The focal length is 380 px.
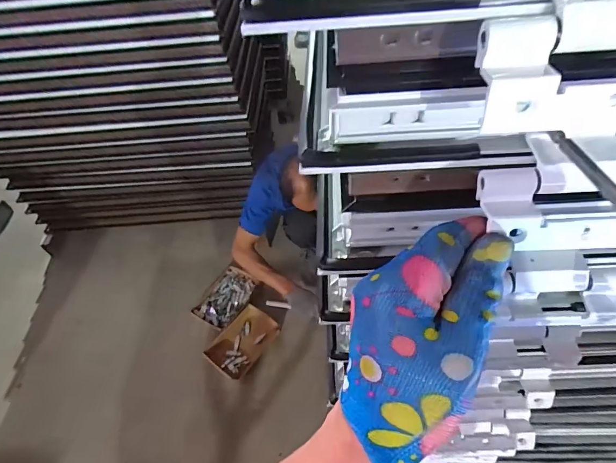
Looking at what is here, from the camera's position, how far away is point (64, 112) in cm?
185.1

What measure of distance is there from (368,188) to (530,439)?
1.096 ft

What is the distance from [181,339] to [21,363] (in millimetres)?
713

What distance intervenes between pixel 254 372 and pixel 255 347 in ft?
0.30

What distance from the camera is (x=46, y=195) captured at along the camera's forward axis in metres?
1.89

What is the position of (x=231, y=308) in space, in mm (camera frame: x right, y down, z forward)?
(-321, 326, 1640)

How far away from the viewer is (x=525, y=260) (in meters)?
0.24

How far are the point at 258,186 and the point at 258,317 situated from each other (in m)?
0.56

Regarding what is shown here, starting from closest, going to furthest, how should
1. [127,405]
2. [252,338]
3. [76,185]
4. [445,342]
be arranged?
[445,342]
[127,405]
[252,338]
[76,185]

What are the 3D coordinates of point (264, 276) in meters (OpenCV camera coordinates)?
(-0.167, 0.173, 1.498)

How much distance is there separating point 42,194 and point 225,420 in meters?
1.37

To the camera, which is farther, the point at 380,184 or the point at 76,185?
the point at 76,185

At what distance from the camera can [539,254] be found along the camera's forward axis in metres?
0.24

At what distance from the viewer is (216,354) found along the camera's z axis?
4.897 ft

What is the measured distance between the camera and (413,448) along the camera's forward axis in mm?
186

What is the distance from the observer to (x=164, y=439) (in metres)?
1.41

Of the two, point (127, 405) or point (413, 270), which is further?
point (127, 405)

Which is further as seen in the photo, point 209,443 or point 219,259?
point 219,259

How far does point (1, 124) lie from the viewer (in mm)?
1599

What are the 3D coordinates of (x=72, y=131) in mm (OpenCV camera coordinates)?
(-1151, -492, 1909)

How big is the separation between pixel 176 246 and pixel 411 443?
186.6 centimetres

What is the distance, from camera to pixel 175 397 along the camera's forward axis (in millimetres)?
1486

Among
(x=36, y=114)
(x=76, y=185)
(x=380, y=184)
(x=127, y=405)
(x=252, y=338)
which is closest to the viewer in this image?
(x=380, y=184)
